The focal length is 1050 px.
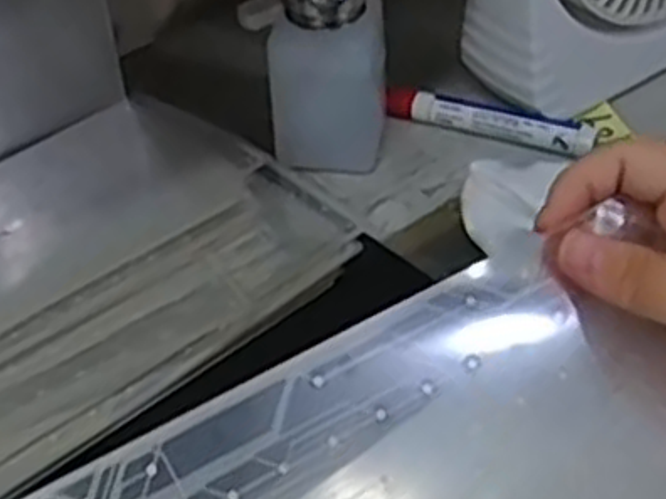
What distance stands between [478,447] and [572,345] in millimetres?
53

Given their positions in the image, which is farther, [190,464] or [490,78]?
[490,78]

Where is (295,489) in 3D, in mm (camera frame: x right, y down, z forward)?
(-12, 78, 337)

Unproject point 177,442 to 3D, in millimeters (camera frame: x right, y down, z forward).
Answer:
(-50, 62, 332)

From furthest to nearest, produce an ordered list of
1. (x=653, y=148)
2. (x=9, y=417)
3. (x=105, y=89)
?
(x=105, y=89), (x=9, y=417), (x=653, y=148)

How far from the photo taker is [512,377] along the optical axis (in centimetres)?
36.7

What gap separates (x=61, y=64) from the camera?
1.753 feet

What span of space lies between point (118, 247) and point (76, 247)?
1.9cm

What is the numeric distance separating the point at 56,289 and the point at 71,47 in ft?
0.48

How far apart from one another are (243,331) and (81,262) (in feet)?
0.26

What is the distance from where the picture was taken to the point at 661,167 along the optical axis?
0.37m

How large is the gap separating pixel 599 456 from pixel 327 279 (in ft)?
0.56

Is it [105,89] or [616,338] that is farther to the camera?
[105,89]

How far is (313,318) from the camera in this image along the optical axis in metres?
0.47

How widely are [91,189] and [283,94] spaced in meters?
0.11

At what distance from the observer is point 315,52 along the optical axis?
526 millimetres

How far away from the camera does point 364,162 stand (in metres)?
0.56

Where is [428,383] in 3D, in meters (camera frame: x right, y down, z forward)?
(0.032, 0.046, 0.358)

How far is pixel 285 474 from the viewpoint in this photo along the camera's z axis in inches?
13.29

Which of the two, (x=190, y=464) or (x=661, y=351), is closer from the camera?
(x=190, y=464)

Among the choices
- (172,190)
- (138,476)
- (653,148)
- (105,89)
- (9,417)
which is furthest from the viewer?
(105,89)

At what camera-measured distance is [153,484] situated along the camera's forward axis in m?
0.33

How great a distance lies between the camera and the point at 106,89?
22.18 inches
